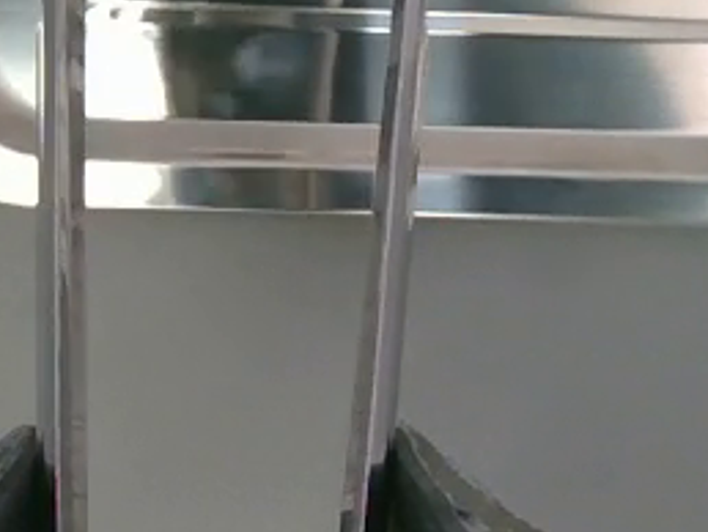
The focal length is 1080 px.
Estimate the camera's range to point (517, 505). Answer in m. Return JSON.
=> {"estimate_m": 0.262}
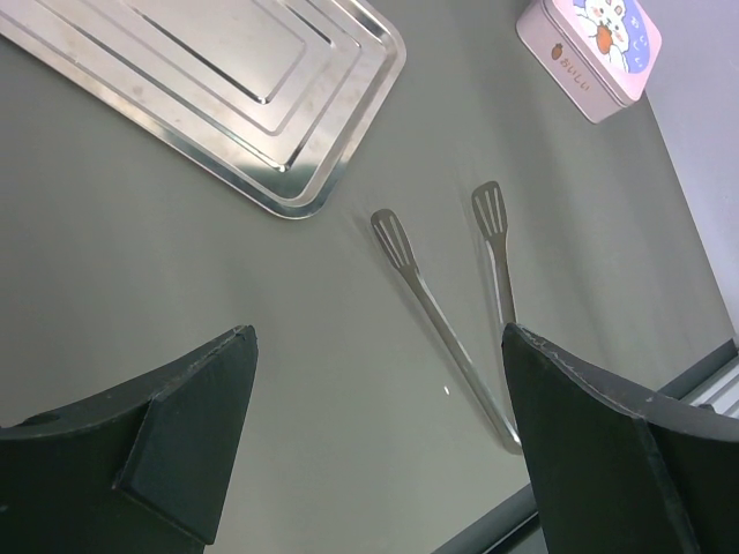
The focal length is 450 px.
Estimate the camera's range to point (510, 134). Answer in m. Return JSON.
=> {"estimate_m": 0.538}
